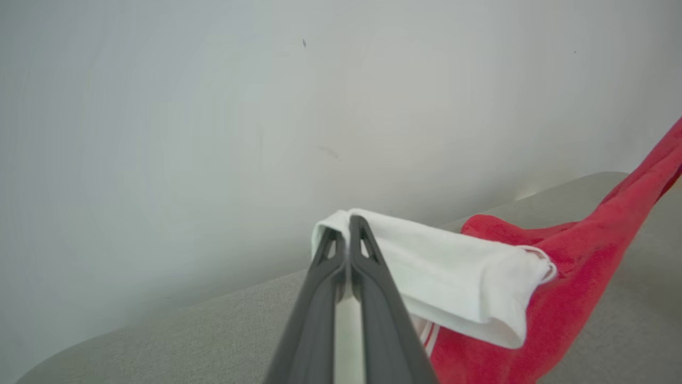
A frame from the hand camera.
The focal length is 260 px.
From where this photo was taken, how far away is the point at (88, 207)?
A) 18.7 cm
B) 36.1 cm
B
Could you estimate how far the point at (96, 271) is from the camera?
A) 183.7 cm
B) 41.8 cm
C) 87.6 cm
B
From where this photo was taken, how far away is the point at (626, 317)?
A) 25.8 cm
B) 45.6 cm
A
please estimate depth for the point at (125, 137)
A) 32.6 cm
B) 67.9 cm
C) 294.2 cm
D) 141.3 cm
A
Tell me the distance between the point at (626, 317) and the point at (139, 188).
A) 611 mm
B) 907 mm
A
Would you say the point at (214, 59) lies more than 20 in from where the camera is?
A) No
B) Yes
A
